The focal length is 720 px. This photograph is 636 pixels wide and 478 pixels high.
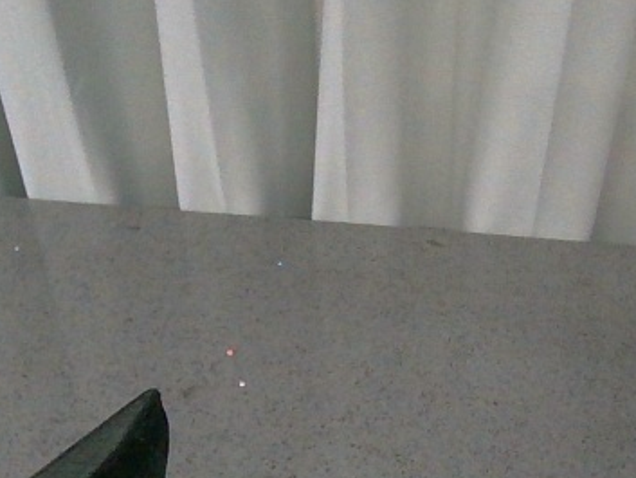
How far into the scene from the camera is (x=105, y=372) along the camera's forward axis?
52.5cm

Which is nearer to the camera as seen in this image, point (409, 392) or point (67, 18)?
point (409, 392)

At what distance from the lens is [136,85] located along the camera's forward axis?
27.32 inches

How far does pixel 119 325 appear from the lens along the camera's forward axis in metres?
0.577

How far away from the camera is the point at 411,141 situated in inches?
26.23

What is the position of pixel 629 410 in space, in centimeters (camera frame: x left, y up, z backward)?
(-21.0, -11.5, -46.1)

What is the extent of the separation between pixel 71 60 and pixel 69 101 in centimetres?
3.8

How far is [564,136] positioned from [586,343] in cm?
19.4

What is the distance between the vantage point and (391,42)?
600 mm

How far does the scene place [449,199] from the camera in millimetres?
698

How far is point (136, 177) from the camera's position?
76.1cm

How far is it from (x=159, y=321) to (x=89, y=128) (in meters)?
0.226

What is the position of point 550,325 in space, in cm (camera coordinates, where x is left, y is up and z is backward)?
(-18.4, -6.8, -55.1)

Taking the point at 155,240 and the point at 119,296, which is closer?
the point at 119,296

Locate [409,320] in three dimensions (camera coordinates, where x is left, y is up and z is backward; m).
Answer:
(-0.074, -0.065, -0.568)

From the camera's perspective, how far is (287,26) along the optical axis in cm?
63.8

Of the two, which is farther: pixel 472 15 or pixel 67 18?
pixel 67 18

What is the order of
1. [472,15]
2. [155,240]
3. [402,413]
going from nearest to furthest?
[402,413] → [472,15] → [155,240]

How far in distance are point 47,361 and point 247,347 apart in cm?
14.4

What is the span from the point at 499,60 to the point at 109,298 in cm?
38.0

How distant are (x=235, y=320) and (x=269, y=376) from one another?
7.8 cm

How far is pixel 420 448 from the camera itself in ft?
1.452

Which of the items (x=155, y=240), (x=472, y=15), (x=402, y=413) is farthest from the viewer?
(x=155, y=240)
